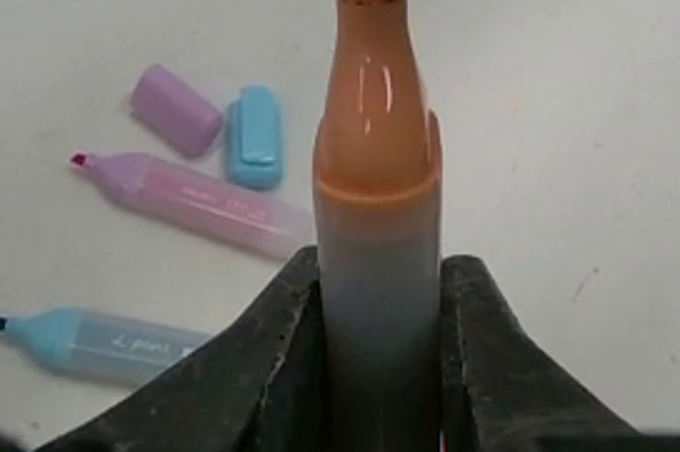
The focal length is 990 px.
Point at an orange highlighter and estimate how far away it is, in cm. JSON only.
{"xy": [378, 146], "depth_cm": 10.1}
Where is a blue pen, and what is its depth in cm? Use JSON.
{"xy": [73, 343], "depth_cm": 36.1}
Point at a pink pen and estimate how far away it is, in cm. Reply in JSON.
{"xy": [228, 213], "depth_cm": 40.7}
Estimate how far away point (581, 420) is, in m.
0.083
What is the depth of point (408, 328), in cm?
11.2
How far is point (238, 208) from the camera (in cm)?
41.0
